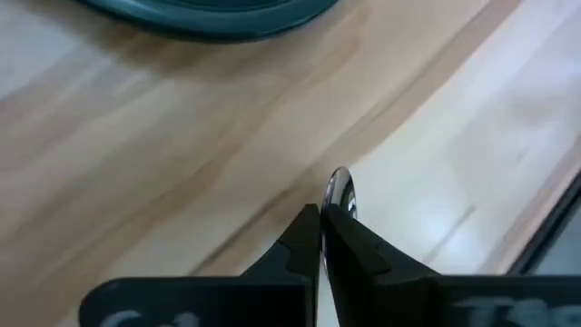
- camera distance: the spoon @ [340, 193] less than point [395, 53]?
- yes
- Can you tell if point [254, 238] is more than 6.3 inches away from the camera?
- no
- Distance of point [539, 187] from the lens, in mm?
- approximately 197 millimetres
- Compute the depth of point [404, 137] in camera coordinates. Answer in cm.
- approximately 14.7 centimetres
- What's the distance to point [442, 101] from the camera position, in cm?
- approximately 15.6 centimetres
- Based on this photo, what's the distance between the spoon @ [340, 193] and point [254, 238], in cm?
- approximately 4.0 centimetres
